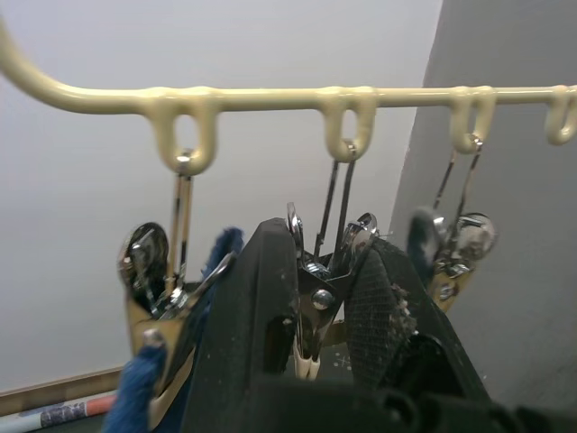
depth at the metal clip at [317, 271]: 8.9 centimetres
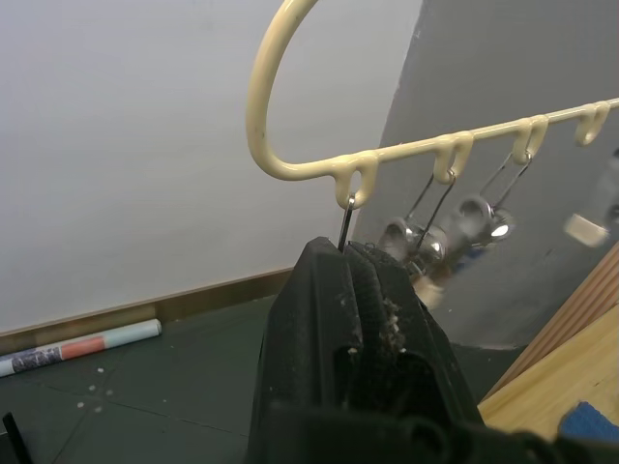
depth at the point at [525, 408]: 35.9 centimetres
